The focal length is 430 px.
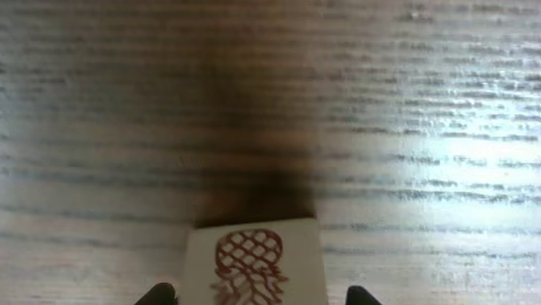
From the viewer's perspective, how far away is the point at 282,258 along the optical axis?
0.305 ft

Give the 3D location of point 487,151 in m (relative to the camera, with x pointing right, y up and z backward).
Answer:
(0.045, 0.000, -0.090)

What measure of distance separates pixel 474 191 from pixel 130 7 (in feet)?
0.267

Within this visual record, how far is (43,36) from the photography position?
73 mm

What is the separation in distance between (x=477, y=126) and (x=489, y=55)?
0.015 m

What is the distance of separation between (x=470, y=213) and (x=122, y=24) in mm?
86

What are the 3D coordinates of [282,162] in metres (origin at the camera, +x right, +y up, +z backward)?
(0.003, -0.002, -0.091)

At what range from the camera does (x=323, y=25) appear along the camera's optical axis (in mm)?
73

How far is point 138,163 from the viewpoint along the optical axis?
91 millimetres

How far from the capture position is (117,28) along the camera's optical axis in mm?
73

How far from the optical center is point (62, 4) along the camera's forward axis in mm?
70

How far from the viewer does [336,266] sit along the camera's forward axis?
0.112m

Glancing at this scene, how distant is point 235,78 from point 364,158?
32mm

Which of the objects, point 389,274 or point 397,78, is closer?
point 397,78

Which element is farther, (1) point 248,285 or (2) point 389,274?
(2) point 389,274

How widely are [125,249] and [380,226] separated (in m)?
0.064

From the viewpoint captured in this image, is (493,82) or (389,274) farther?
(389,274)

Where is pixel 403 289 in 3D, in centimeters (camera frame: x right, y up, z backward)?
(3.7, -3.8, -11.9)

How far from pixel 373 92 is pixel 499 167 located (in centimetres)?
3.5

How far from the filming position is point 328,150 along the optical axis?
8.9cm

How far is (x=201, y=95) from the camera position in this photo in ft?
0.266
